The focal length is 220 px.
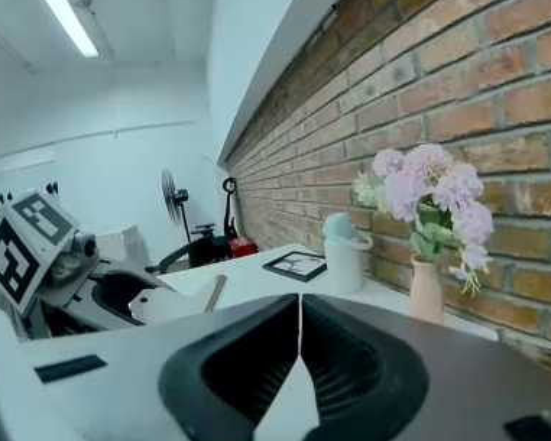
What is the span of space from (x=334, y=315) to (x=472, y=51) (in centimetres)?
37.1

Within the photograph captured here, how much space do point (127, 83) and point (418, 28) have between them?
12.643 feet

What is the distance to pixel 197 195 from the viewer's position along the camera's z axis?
122.41 inches

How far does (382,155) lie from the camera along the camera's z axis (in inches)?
10.37

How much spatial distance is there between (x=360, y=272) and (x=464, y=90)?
41.8cm

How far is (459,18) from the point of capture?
162 millimetres

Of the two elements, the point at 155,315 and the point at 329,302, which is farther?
the point at 155,315

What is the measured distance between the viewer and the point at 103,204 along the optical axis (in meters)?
2.790

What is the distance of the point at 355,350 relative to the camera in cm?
7.1

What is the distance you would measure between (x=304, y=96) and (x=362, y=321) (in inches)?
28.62

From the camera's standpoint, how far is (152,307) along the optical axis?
8.21 inches

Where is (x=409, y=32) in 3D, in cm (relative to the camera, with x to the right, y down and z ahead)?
(22.7, -31.9, 24.5)

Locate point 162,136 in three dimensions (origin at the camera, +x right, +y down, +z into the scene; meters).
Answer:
(-1.667, -1.155, 2.884)

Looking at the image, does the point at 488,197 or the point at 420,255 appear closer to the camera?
the point at 488,197

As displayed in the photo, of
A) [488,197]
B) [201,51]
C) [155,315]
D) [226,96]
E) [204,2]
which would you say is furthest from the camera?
[201,51]

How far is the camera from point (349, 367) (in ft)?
0.241

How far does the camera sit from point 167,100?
281.7 centimetres

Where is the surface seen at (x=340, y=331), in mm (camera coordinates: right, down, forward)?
(24, 43, 79)

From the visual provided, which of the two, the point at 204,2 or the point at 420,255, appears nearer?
the point at 420,255

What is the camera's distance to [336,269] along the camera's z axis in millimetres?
495

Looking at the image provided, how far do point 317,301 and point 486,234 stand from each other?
17.9cm

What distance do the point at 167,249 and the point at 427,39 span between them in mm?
3462

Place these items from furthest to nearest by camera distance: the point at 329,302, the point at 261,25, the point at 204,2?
the point at 204,2, the point at 261,25, the point at 329,302
